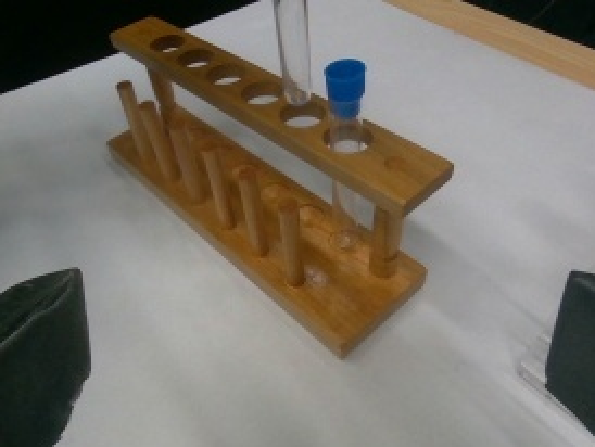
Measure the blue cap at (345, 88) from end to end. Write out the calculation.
Actual size ≈ 2.2 cm
Edge pixels: (345, 59), (345, 116)
Size in pixels = 116 - 59 = 57 px
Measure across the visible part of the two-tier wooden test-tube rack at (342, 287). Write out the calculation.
Actual size ≈ 20.9 cm
Edge pixels: (128, 121), (425, 275)
Size in pixels = √((425 - 128)² + (275 - 121)²) = 335 px
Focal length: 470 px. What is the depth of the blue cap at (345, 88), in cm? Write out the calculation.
Distance = focal length × actual size / size in pixels = 470 × 2.2 / 57 = 18.1 cm
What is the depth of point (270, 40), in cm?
46.6
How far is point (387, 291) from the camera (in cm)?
24.5
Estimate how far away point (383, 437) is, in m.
0.213
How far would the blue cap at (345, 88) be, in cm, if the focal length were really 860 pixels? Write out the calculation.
Distance = focal length × actual size / size in pixels = 860 × 2.2 / 57 = 33.2 cm
